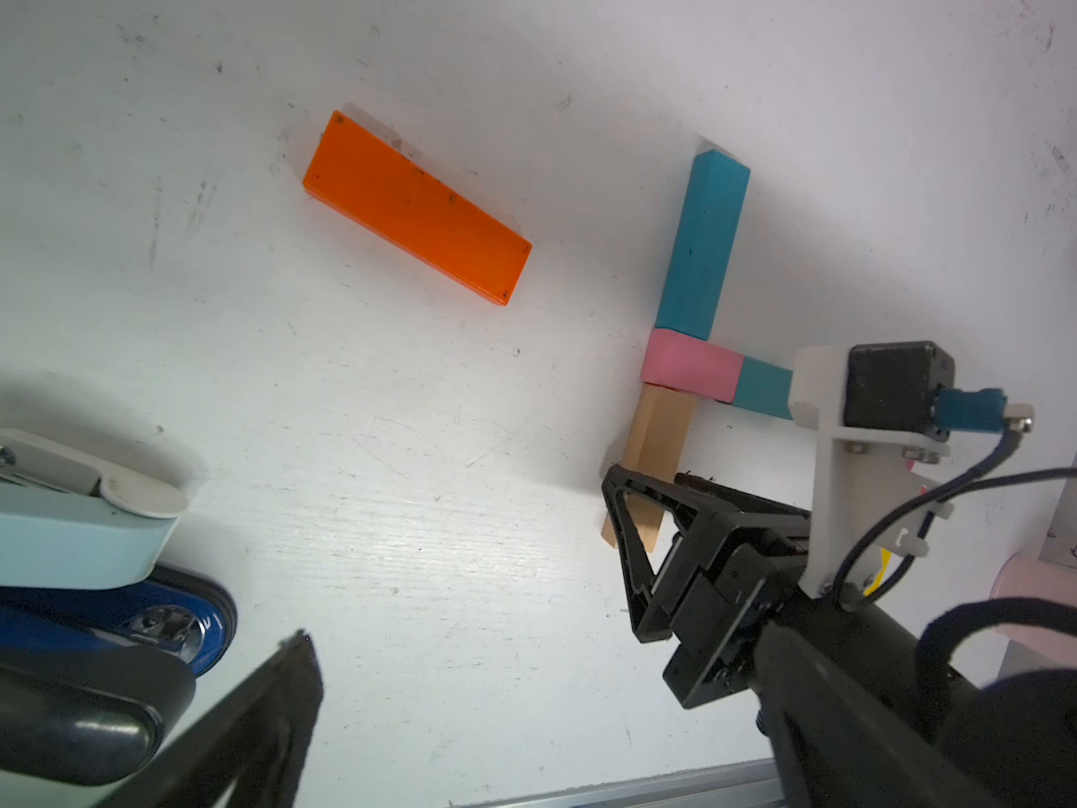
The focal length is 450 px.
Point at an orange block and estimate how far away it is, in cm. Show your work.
Location: (362, 178)
Endpoints: (398, 245), (437, 180)
Size in the image = √((437 - 398)² + (245 - 180)²) = 76 px
Actual size ≈ 3.0 cm
Distance from the camera = focal length · actual size / size in the image = 450 · 3.0 / 76 = 17.8 cm
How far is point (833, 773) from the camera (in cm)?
7.7
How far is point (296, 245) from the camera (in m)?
0.18
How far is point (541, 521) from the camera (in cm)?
24.9
